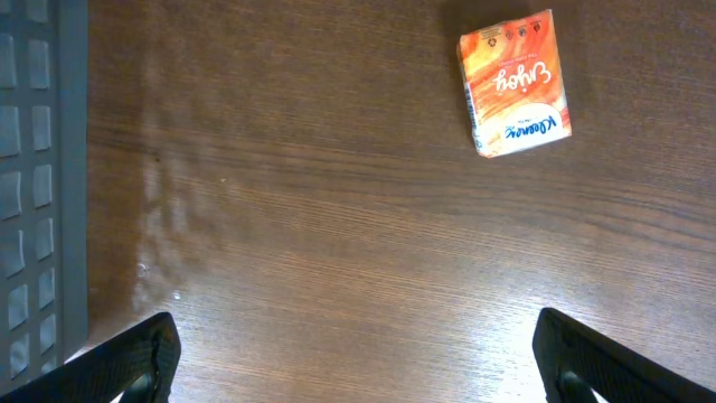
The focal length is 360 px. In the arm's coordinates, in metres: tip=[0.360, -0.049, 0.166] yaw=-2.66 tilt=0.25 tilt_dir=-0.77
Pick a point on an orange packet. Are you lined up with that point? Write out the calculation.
Orange packet: pixel (508, 56)
Going straight down, the gripper lands at: (377, 196)
Offset right in the picture ≈ 0.076 m
Offset up in the picture ≈ 0.091 m
Picture right, in the arm's axes = (cos(yaw), sin(yaw)) = (cos(-2.66), sin(-2.66)) = (-0.886, -0.463)
Picture up, in the arm's axes = (-sin(yaw), cos(yaw)) = (0.463, -0.886)
Move = offset right · picture right + offset up · picture up = 0.076 · (-0.886, -0.463) + 0.091 · (0.463, -0.886) = (-0.025, -0.116) m
New position = tip + move = (0.360, -0.049) + (-0.025, -0.116) = (0.335, -0.165) m
Distance to move = √((-0.025)² + (-0.116)²) = 0.119 m
Lined up (within 0.02 m)? 0.119 ≥ 0.02, so no
